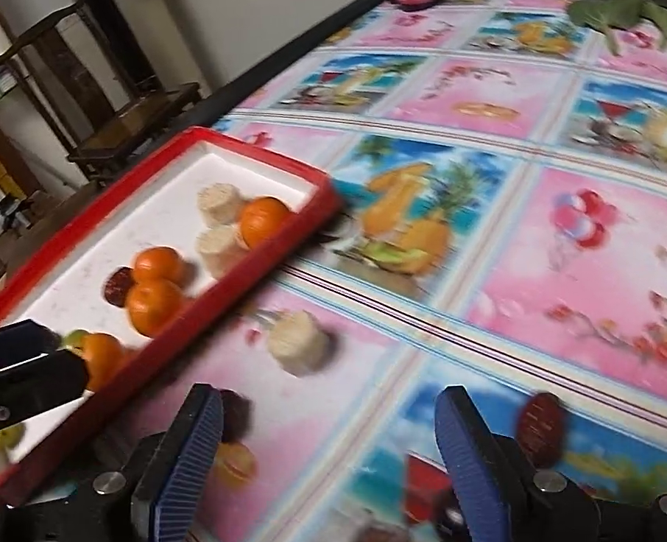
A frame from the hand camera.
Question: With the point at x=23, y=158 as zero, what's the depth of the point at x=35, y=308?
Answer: -1.327 m.

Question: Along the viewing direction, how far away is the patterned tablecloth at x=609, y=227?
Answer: 0.219 m.

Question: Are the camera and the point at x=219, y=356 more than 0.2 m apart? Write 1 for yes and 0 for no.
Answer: 1

